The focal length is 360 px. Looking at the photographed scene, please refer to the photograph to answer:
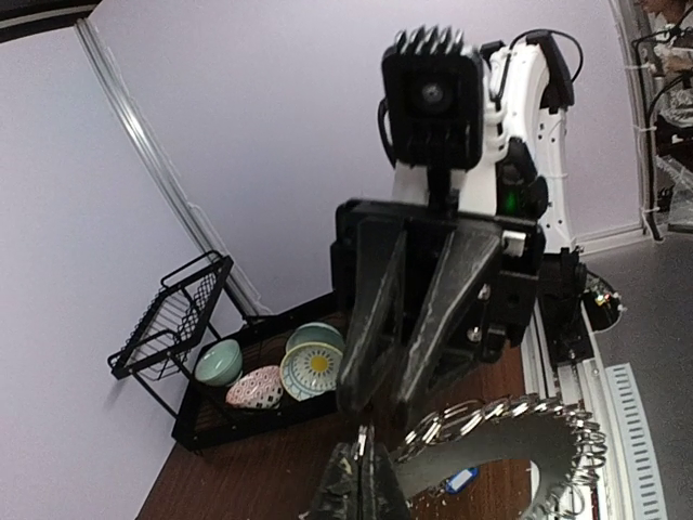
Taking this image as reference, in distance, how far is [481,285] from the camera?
13.1 cm

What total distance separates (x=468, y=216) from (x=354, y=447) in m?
0.112

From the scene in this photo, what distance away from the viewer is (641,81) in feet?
1.422

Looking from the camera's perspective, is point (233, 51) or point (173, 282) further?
point (173, 282)

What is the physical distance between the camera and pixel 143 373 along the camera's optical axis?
65.4cm

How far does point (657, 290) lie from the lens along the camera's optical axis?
0.468m

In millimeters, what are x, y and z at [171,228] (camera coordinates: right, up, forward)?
(-466, 106, 831)

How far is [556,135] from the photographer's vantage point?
0.395 m

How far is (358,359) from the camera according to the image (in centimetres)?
10.7

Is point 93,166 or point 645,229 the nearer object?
point 645,229

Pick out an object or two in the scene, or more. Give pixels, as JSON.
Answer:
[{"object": "keyring", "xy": [509, 412]}]

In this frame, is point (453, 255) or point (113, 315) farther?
point (113, 315)

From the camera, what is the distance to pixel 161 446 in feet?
2.113

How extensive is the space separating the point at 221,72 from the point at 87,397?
0.697 meters

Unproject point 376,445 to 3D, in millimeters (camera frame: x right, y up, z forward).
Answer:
(5, -46, 87)

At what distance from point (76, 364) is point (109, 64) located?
692mm

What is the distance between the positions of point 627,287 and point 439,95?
1.961 feet

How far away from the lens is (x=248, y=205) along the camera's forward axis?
827 mm
